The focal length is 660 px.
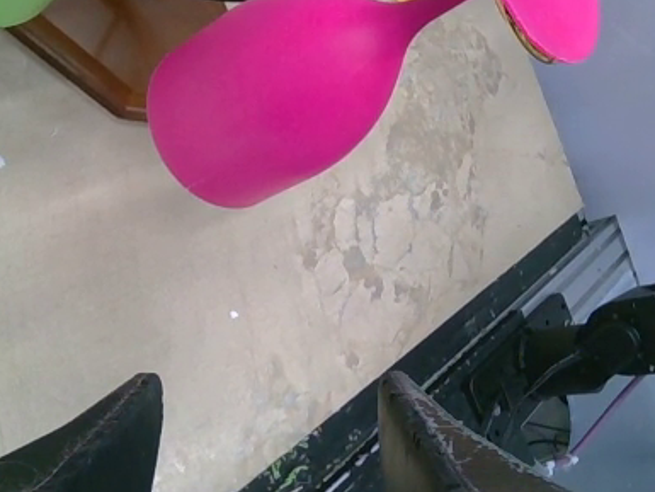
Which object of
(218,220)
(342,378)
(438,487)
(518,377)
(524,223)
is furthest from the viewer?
(524,223)

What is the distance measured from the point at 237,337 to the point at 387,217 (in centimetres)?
18.5

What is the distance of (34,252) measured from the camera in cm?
34.5

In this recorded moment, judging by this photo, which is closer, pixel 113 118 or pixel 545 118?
pixel 113 118

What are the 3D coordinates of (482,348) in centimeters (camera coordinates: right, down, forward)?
(14.0, 9.3, 59.9)

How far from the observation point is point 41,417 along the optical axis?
32.8 cm

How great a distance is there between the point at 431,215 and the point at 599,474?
341mm

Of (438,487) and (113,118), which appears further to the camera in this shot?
(113,118)

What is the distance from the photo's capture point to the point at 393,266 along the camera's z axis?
1.777 feet

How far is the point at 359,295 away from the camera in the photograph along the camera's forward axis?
0.51m

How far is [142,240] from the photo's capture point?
0.39 m

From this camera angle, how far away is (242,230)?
17.46 inches

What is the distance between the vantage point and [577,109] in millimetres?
811

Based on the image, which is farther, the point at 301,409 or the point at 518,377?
the point at 518,377

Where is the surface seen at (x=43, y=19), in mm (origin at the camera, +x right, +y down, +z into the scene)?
(-156, -124, 361)

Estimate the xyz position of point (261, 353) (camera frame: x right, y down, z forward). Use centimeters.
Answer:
(-4.4, 7.1, 43.2)

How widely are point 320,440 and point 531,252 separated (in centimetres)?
35.4

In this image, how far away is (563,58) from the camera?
0.20m

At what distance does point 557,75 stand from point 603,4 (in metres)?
0.09

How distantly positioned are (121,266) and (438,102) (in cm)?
37.1

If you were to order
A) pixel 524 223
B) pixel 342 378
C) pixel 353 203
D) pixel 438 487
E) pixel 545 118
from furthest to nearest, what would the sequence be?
pixel 545 118
pixel 524 223
pixel 353 203
pixel 342 378
pixel 438 487

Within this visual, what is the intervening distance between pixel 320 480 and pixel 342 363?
0.277ft

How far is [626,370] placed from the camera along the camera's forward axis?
0.54 meters
